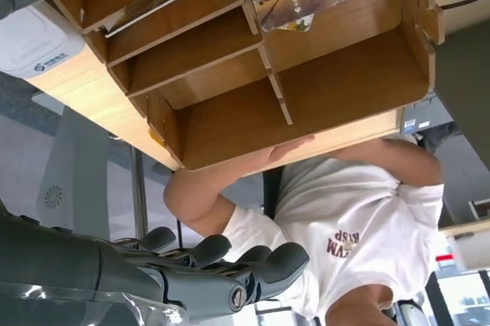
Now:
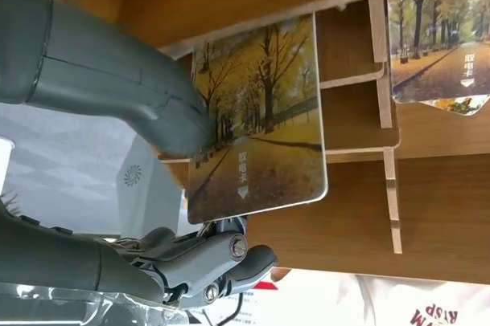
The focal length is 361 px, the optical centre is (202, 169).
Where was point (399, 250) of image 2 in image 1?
[288, 127]
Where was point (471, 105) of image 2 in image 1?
[305, 24]
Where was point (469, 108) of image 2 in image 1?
[305, 26]
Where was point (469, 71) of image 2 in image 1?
[296, 3]
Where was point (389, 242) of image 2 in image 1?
[281, 125]
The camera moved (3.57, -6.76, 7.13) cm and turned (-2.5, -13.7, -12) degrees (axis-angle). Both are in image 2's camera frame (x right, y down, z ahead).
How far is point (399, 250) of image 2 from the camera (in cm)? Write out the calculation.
Same point in image 1: (288, 127)
Lens distortion: small
Without the rotation = (288, 127) rotated by (2.5, 13.7, 12) degrees = (397, 137)
Disparity in y = 137 - 250 = -113 px
Pixels from centre = 137 - 169 = -32 px
Depth = (focal length × move down - pixels from centre × move ahead) / disparity = (361 × (-6.76) - (-32) × 7.13) / (-113) = (-2440.36 - (-228.16)) / (-113) = -2212.2 / (-113) = 19.6 cm
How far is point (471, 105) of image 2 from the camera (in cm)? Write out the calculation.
Same point in image 1: (305, 24)
Lens distortion: small
Without the rotation = (305, 24) rotated by (2.5, 13.7, 12) degrees = (445, 25)
Disparity in y = 25 - 105 = -80 px
Pixels from centre = 25 - 169 = -144 px
Depth = (focal length × move down - pixels from centre × move ahead) / disparity = (361 × (-6.76) - (-144) × 7.13) / (-80) = (-2440.36 - (-1026.72)) / (-80) = -1413.64 / (-80) = 17.7 cm
